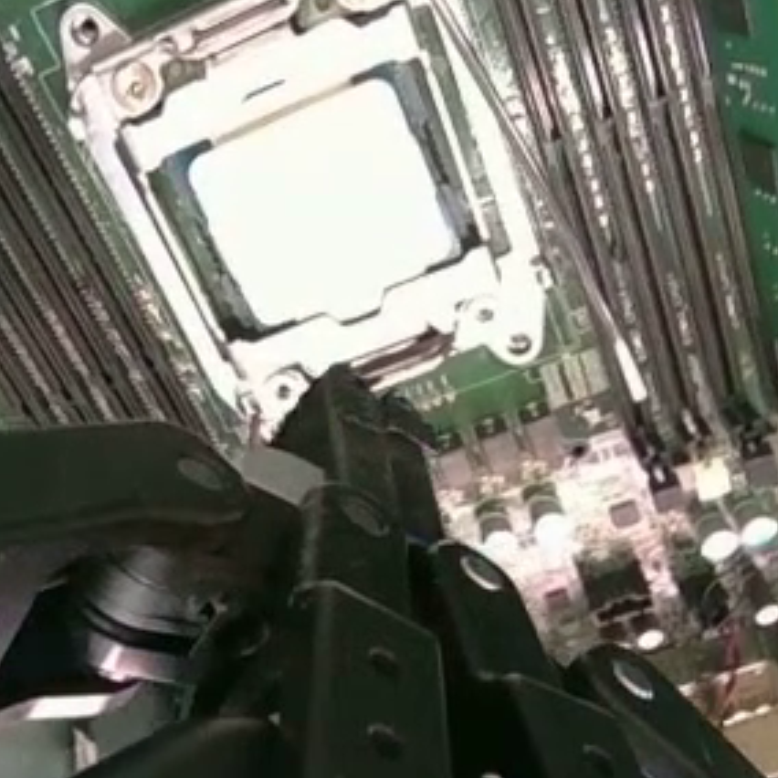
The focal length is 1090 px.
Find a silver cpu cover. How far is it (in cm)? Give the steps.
Pixel: (299, 146)
Opposite edges: (147, 258), (490, 93)
Size in the image = sqrt((490 - 147)**2 + (258 - 93)**2) = 381 px
Real size ~ 7.5 cm
Depth = focal length * real size / size in the image = 1090 * 7.5 / 381 = 21.5 cm
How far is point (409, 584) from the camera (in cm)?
12.2
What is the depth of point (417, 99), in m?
0.204
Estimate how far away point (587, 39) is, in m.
0.200
